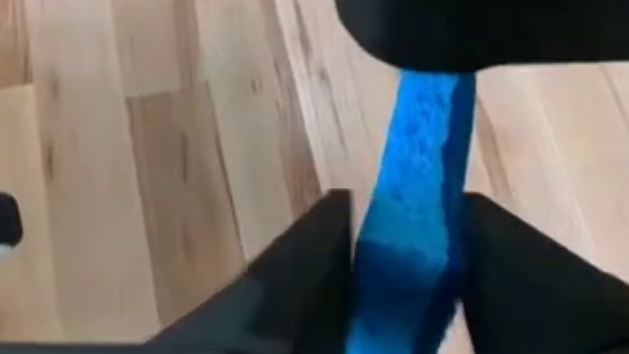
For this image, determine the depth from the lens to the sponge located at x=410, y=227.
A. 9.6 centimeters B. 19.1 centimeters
A. 9.6 centimeters
